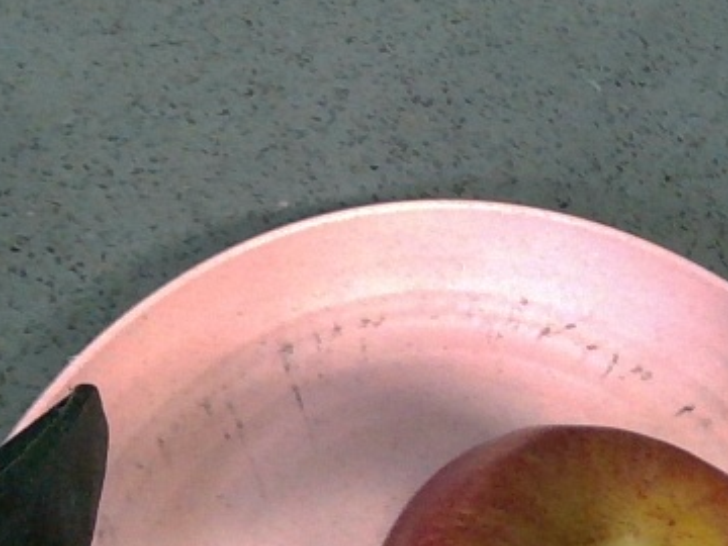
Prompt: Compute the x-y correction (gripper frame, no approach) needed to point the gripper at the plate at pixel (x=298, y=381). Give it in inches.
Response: Shift 0.8 in to the left and 2.4 in down.

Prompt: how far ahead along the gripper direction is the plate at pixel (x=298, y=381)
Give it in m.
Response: About 0.081 m, forward only.

